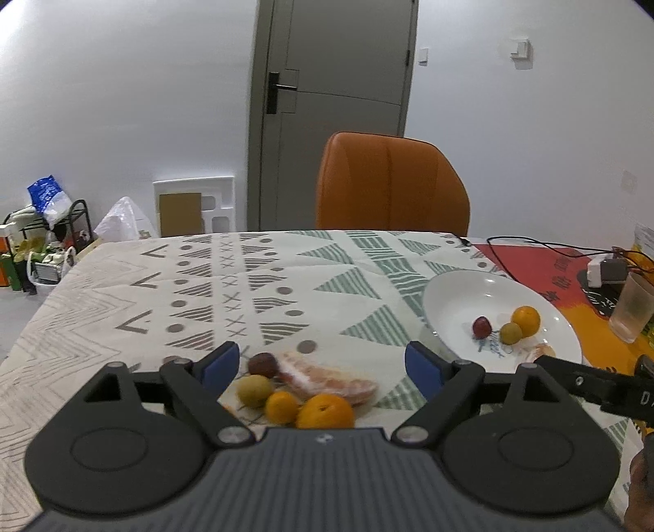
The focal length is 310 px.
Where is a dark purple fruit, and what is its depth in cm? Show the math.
Position in the image: (264, 364)
Endpoints: (248, 360), (278, 367)
Span in pixels = sqrt((278 - 248)^2 + (367 - 360)^2) = 31 px
True span: about 2.5 cm
Distance = focal length * true span / span in pixels = 310 * 2.5 / 31 = 25.0 cm
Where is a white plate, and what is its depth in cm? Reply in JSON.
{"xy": [455, 298], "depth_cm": 34.6}
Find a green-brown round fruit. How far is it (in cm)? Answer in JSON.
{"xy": [509, 333], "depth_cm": 29.1}
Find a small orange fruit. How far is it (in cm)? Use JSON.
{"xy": [325, 411], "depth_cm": 19.1}
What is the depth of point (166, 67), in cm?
113.7
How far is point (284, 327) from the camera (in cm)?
30.2
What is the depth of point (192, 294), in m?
0.339
